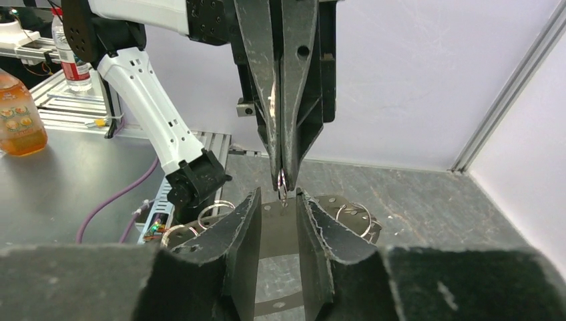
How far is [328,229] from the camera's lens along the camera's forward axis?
0.092 m

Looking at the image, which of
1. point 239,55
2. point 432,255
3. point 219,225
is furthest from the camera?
point 239,55

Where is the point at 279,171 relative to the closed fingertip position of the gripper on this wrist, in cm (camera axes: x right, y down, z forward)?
(0.0, -1.1, 1.5)

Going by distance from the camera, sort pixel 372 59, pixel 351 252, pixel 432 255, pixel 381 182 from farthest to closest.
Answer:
pixel 381 182 → pixel 372 59 → pixel 351 252 → pixel 432 255

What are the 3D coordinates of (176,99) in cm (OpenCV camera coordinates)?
(-27.3, -15.9, 74.7)

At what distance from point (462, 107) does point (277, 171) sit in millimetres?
818

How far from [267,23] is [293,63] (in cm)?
2.9

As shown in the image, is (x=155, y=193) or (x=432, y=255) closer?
(x=432, y=255)

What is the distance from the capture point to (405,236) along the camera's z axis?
61.5 centimetres

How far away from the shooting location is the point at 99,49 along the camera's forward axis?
15.95 inches

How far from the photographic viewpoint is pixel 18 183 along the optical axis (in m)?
0.558

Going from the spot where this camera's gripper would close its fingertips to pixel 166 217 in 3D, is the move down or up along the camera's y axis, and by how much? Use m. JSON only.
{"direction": "down", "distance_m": 0.091}

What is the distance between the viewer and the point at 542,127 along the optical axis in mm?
681

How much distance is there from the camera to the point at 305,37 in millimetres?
170

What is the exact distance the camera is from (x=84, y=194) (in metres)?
0.563

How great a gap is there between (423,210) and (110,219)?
676 millimetres

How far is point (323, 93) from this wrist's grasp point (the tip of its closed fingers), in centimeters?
9.6

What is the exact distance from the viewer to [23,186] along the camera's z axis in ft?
1.818

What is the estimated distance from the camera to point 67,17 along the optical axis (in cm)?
39.2

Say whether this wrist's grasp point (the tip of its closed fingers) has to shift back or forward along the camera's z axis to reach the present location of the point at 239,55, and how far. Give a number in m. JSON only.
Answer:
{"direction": "forward", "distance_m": 0.052}

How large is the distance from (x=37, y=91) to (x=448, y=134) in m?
1.206

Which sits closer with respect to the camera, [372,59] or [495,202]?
[372,59]

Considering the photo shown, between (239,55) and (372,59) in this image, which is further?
(372,59)

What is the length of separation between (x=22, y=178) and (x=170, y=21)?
50.0 centimetres

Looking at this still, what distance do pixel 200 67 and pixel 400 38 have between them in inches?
18.90

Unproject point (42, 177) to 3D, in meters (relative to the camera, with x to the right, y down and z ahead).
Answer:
(-0.485, 0.032, 0.580)

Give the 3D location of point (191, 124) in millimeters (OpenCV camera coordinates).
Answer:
(-249, -101, 794)
